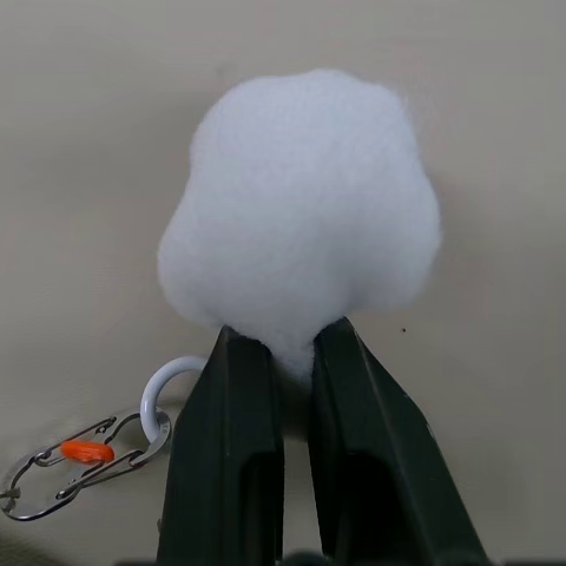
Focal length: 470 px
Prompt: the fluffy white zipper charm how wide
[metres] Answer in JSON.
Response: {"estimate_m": 0.043}

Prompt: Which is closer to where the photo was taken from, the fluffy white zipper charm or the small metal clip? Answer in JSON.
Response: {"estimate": "fluffy white zipper charm"}

